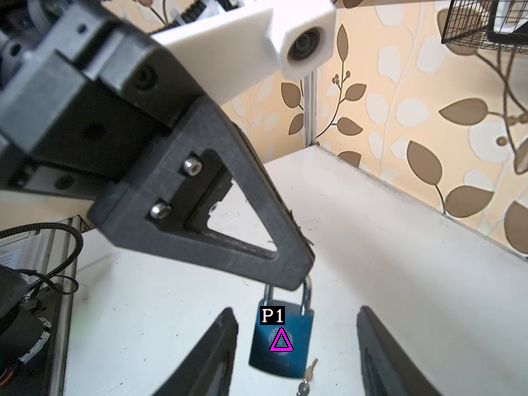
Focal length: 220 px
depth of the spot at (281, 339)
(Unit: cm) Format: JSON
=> {"answer_cm": 9.0}
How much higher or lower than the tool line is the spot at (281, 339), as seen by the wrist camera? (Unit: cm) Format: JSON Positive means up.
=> {"up_cm": -0.3}
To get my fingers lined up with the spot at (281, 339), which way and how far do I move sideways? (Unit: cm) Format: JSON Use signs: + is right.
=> {"right_cm": -0.5}
